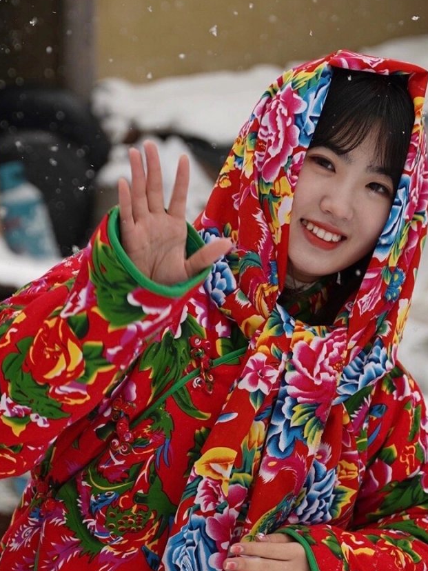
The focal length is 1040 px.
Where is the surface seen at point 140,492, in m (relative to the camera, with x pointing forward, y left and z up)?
(1.12, 0.08, -0.22)

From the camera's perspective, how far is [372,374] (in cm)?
116

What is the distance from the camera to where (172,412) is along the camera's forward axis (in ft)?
3.68

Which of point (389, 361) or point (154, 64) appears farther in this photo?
point (154, 64)

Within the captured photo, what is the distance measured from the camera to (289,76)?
1.25m

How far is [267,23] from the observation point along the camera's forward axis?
7.51 meters

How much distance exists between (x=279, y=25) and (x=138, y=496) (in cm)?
682

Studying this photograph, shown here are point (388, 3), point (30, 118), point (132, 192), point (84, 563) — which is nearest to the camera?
point (132, 192)

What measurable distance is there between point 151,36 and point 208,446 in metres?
6.36

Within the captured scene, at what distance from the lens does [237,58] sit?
24.8 ft

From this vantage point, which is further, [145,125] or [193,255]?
[145,125]

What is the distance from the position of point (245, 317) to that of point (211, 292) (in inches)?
1.8

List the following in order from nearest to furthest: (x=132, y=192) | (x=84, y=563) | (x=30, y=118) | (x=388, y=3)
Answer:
(x=132, y=192) → (x=84, y=563) → (x=30, y=118) → (x=388, y=3)

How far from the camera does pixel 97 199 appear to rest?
6457 millimetres

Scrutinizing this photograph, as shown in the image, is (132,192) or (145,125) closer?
(132,192)

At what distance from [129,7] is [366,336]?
20.1 ft

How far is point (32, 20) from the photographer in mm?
7057

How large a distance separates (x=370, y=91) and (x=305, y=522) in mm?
509

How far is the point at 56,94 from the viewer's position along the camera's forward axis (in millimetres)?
6539

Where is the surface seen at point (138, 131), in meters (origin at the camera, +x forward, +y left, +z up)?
(6.82, 0.49, 1.00)

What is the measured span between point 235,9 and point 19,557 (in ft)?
21.9

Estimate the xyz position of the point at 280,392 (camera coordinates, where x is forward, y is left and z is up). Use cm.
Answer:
(113, -7, -12)

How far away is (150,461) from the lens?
44.0 inches
